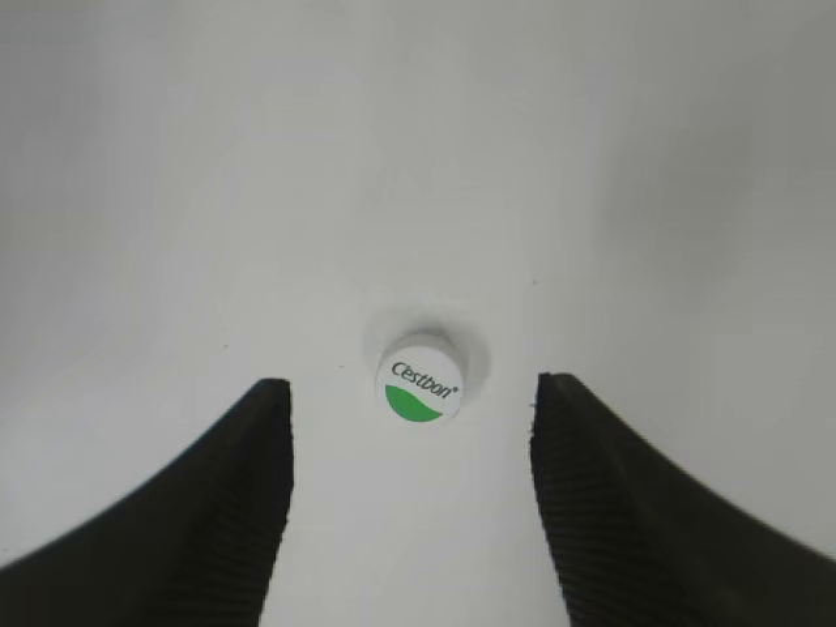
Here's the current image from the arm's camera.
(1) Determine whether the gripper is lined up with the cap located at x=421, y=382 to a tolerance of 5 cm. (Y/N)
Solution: Y
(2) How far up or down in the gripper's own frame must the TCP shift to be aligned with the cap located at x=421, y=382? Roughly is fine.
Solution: 0.02 m down
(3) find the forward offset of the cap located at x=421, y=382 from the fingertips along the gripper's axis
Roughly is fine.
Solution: 0.05 m
